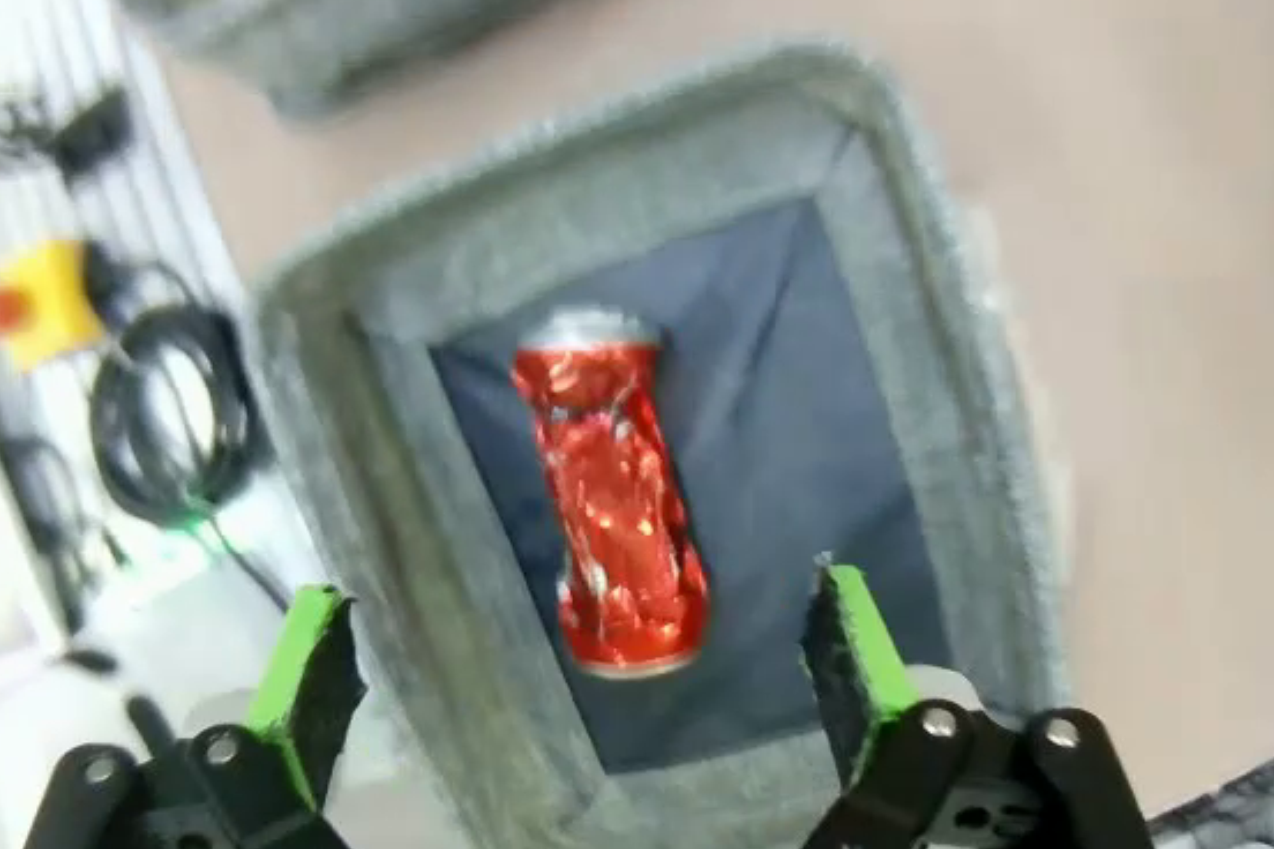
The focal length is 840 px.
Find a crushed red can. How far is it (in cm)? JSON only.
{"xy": [633, 584], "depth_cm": 29.2}
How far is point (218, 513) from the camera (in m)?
0.533
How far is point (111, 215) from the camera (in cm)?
54.4
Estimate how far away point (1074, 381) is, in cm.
27.6
